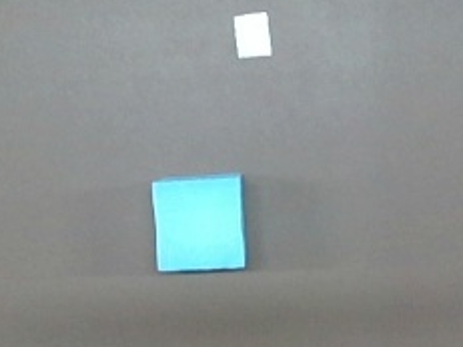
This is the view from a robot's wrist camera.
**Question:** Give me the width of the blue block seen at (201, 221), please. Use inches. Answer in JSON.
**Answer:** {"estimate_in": 2.4}

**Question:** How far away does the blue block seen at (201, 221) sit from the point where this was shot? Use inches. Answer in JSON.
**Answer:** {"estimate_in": 21.2}

